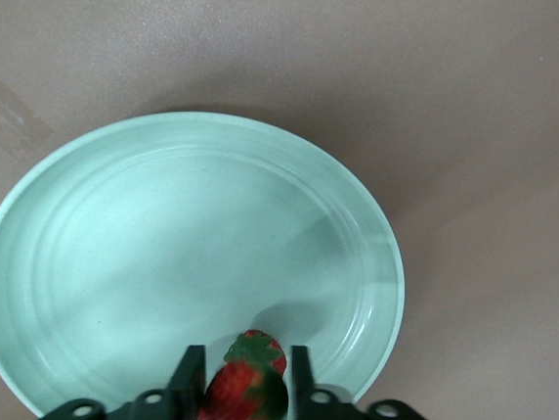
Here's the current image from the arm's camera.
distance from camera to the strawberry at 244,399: 13.6 cm.
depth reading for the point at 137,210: 17.6 cm.
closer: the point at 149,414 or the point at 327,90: The point at 149,414.
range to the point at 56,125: 16.5 cm.
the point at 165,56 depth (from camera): 16.2 cm.
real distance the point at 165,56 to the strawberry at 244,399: 14.2 cm.
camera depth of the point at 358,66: 17.3 cm.
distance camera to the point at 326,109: 17.8 cm.
